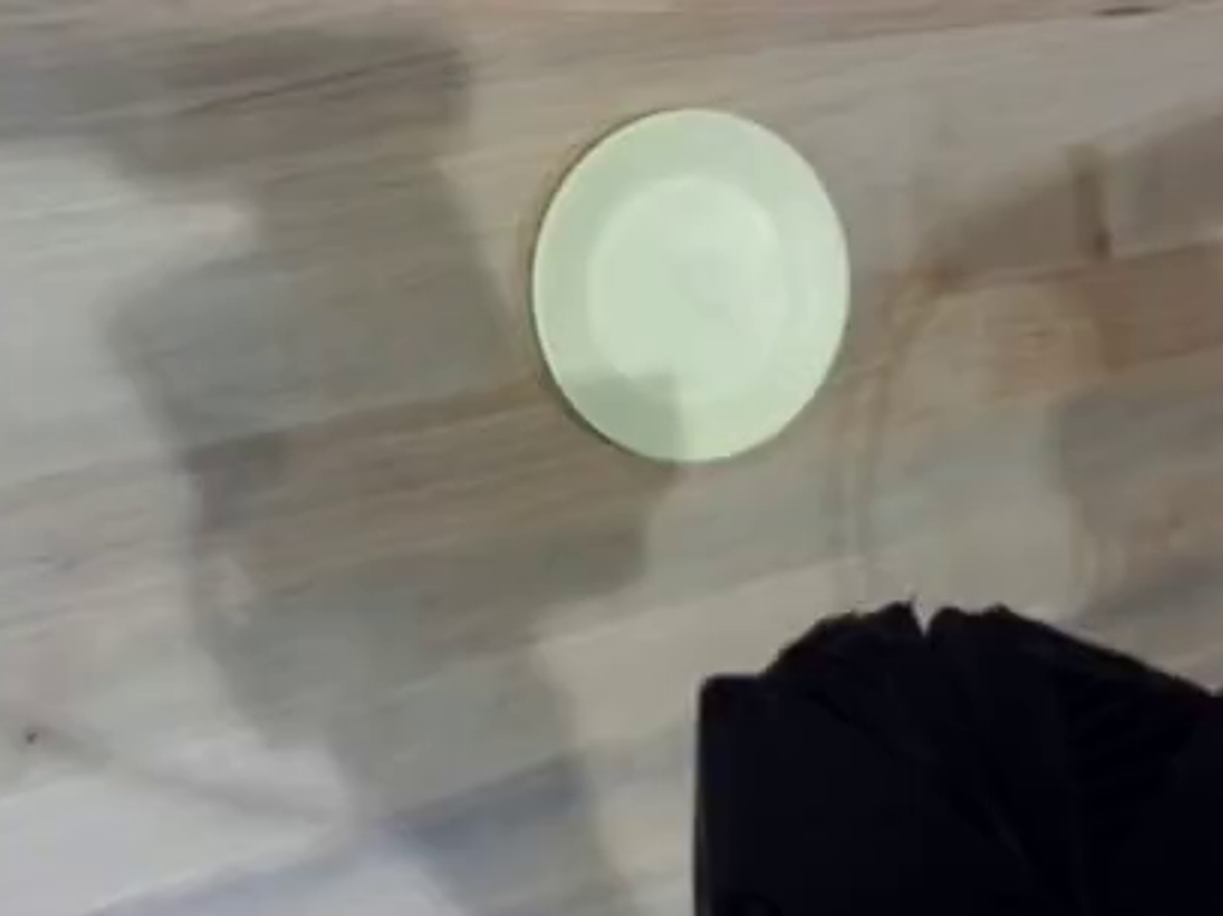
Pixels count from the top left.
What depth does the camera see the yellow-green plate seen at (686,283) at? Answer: I'd say 0.371 meters.
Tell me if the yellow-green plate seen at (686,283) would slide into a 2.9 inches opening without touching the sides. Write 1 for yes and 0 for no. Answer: 0
